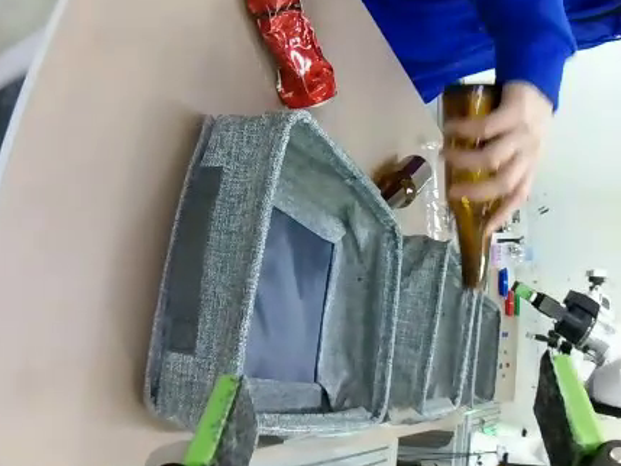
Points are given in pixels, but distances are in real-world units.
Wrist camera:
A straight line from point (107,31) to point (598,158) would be one hundred twenty-six inches long.
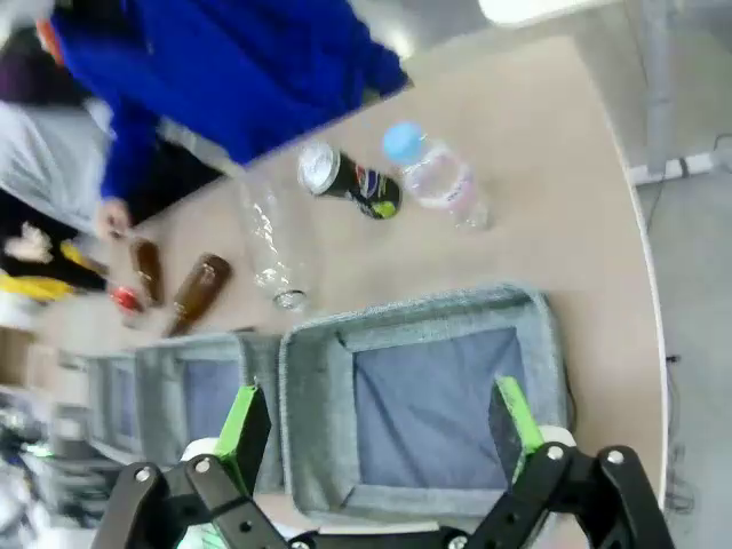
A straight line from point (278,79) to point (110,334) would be thirty-one inches long.
